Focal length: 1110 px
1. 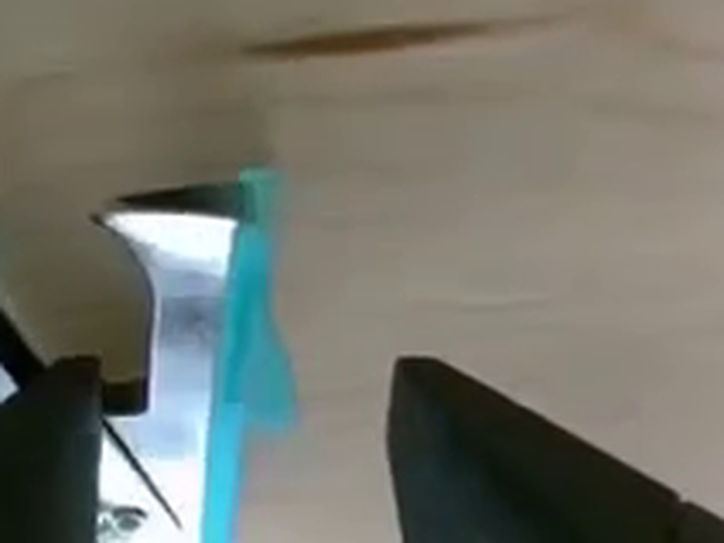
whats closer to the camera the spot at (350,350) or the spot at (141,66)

The spot at (141,66) is in front.

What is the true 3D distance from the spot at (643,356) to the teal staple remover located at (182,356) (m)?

roughly 0.057 m

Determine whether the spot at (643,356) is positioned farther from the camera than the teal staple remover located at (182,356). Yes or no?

Yes.

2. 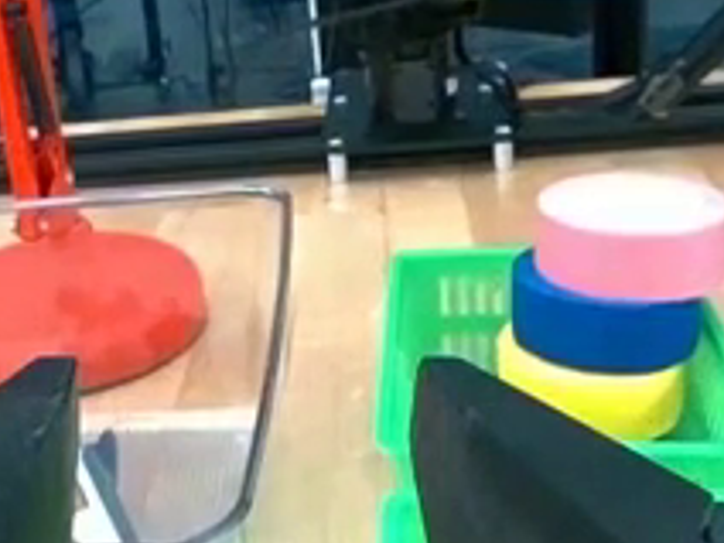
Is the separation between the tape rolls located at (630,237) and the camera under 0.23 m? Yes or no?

No.

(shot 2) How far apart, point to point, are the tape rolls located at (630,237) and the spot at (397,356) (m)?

0.096 m or so.

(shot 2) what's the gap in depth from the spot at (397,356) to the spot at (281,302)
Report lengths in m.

Looks like 0.152 m.

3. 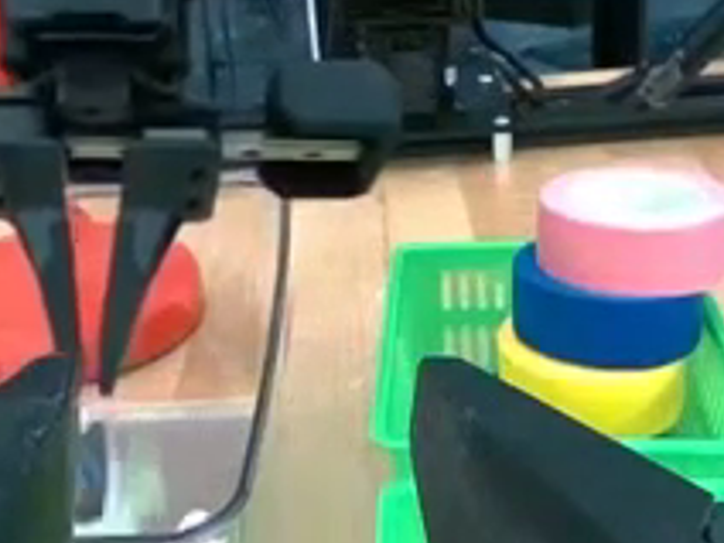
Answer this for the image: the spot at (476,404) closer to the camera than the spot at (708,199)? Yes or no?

Yes.

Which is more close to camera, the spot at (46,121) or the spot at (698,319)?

The spot at (46,121) is the nearer one.

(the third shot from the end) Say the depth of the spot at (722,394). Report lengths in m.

It's 0.147 m away.

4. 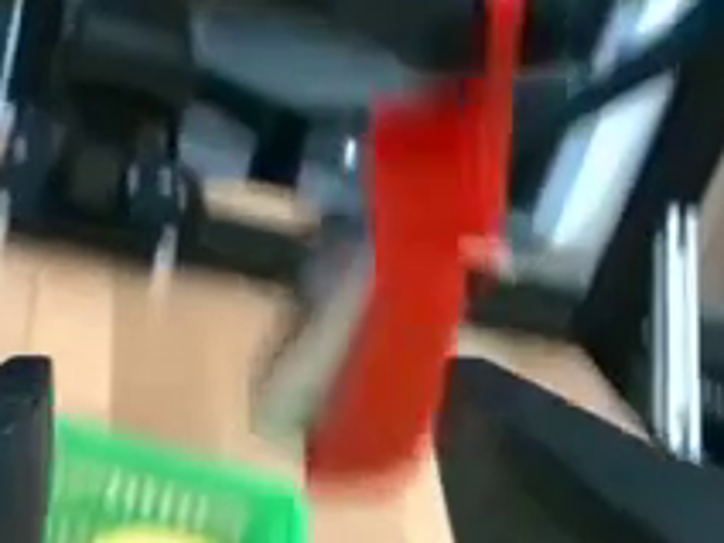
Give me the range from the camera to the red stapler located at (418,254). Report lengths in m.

The camera is 0.116 m from the red stapler located at (418,254).

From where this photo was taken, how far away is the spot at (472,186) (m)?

0.116 m or so.

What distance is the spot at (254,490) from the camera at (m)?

I'd estimate 0.428 m.

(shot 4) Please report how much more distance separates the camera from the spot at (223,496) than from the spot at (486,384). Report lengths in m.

The spot at (223,496) is farther by 0.328 m.

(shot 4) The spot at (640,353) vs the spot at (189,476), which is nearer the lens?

The spot at (189,476), by the look of it.

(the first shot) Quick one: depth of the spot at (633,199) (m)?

Maybe 0.132 m.

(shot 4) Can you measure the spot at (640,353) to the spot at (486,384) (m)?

I'd say 0.734 m.

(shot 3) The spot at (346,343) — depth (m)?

It's 0.539 m away.

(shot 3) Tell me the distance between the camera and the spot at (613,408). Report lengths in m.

Roughly 0.399 m.

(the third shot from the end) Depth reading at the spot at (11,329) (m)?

That's 0.508 m.

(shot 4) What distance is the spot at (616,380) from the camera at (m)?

Around 0.798 m.

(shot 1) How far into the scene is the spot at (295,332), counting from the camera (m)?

0.133 m, roughly.

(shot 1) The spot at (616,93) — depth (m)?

About 0.125 m.

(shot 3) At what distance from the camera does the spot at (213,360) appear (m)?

0.523 m or so.

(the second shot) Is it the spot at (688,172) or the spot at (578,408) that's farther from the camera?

That's the spot at (688,172).

